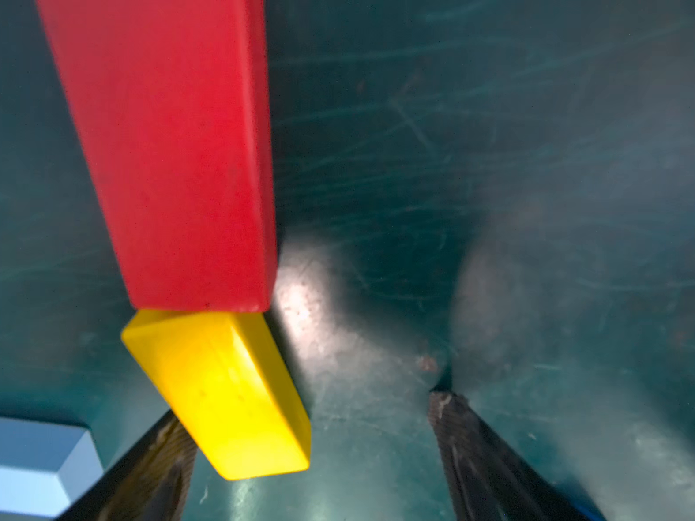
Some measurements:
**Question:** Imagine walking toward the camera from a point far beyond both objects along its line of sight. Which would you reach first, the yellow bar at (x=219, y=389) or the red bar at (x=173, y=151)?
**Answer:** The yellow bar.

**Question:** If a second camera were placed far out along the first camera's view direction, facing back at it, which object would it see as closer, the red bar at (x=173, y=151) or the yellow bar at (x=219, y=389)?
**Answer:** The yellow bar.

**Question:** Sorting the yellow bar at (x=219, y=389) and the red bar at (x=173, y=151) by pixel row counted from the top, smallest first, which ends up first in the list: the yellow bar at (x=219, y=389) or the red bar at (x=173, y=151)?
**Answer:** The red bar.

